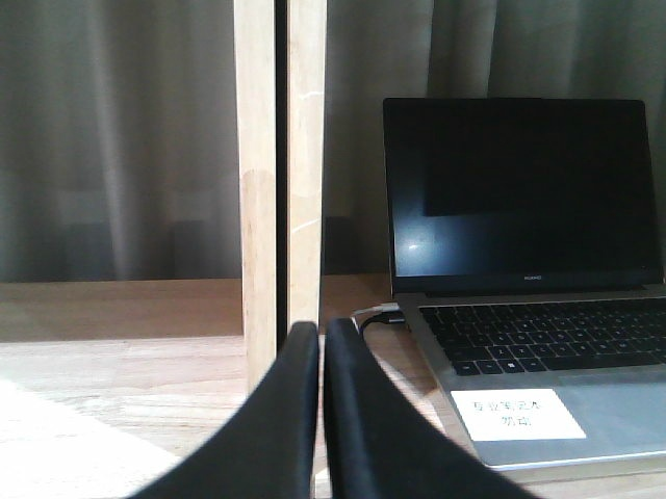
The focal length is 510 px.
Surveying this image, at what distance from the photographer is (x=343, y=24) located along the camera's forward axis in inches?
23.24

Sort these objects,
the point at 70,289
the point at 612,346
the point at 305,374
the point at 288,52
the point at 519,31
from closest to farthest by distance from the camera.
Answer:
1. the point at 305,374
2. the point at 288,52
3. the point at 612,346
4. the point at 70,289
5. the point at 519,31

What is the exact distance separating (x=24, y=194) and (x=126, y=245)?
12.8 cm

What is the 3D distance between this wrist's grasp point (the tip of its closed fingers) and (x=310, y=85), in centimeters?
15.7

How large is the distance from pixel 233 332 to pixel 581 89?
51.8 cm

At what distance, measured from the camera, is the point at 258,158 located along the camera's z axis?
9.76 inches

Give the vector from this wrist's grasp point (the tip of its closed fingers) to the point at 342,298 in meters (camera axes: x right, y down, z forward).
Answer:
(0.023, 0.044, 0.419)

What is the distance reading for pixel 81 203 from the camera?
0.622m

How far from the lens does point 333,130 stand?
615mm

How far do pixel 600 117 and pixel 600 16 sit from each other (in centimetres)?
15.2

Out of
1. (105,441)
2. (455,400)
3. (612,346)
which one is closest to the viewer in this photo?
(105,441)

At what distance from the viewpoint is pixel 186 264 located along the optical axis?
651 millimetres

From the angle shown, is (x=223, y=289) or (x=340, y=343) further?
(x=223, y=289)

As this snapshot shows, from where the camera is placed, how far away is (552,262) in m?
0.548

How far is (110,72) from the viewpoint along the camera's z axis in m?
0.583

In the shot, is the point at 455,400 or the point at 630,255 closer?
the point at 455,400

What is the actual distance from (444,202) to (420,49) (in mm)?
196

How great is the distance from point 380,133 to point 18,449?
0.471 m

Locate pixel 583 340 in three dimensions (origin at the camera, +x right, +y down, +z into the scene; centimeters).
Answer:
(23.0, 9.9, 45.4)

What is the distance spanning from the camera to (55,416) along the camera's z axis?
0.363 m

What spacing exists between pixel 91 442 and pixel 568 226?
1.607 ft

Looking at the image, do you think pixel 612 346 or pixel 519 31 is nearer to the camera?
pixel 612 346

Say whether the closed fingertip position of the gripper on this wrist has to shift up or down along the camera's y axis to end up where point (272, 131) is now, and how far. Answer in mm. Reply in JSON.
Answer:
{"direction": "up", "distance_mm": 77}

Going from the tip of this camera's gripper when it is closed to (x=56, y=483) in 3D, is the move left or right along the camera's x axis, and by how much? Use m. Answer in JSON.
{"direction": "left", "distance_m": 0.160}

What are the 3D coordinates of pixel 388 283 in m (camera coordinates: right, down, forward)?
(0.076, 0.061, 0.571)

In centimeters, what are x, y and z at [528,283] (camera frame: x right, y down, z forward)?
(21.9, 5.8, 54.4)

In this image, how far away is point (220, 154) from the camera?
2.054ft
